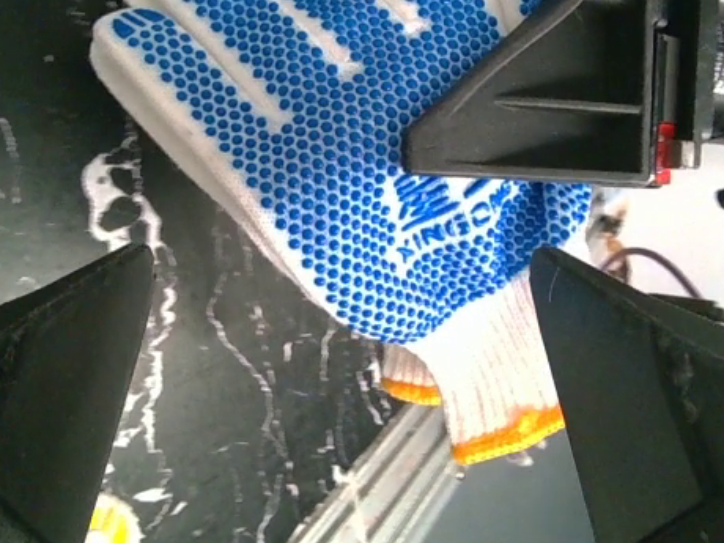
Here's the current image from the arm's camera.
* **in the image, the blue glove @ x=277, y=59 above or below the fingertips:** above
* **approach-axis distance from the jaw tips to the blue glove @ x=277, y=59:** 57 millimetres
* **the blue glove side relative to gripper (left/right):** left
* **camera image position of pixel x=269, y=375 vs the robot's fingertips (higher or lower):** lower
